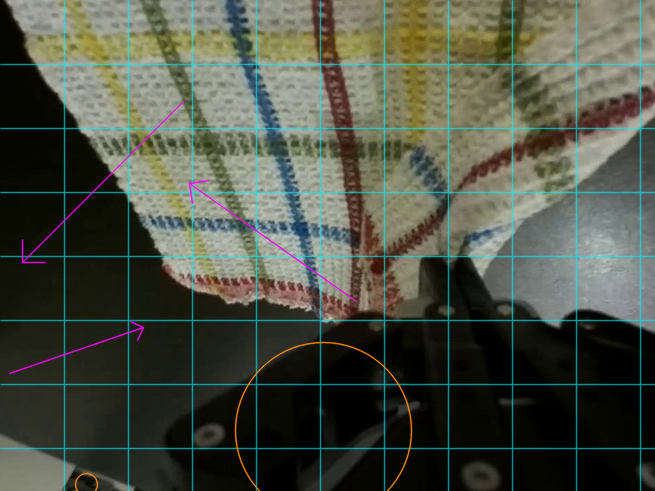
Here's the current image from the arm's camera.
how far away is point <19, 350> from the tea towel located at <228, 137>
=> around 30.8 centimeters
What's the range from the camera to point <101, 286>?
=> around 29.5 centimeters
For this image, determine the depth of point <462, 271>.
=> around 15.2 centimeters
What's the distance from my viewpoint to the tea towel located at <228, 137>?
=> around 17.4 centimeters
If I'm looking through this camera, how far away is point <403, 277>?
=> around 17.5 centimeters
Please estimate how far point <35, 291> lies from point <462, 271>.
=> around 27.2 centimeters
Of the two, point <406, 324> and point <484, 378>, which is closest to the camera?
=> point <484, 378>
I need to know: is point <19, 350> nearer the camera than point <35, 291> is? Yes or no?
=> no
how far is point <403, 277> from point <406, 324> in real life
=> around 4.7 centimeters
